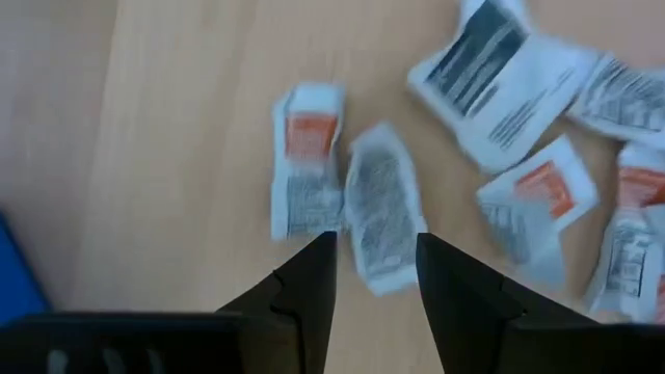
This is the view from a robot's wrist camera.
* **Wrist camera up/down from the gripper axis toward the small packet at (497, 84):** up
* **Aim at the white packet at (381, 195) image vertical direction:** up
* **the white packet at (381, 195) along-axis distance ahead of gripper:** 0.6 in
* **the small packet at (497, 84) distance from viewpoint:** 4.6 in
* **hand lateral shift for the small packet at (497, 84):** 1.8 in to the right
